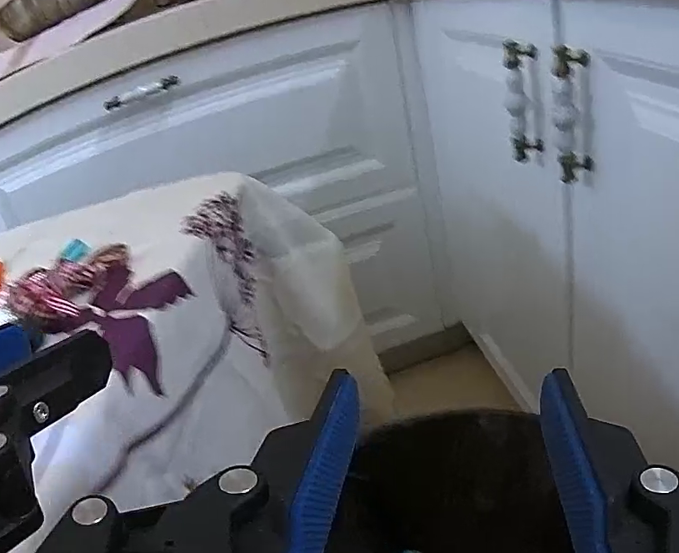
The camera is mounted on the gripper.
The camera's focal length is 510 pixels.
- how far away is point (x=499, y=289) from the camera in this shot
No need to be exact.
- 72 cm
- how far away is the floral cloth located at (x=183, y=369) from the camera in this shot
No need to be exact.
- 30 cm
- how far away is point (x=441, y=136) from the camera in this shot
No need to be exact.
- 76 cm
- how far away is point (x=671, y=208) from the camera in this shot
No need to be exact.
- 30 cm
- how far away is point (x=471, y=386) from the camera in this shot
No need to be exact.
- 93 cm
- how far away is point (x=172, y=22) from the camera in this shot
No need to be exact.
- 64 cm
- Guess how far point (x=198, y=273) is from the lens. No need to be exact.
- 34 cm
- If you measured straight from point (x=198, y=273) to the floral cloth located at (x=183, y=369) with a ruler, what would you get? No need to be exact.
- 7 cm
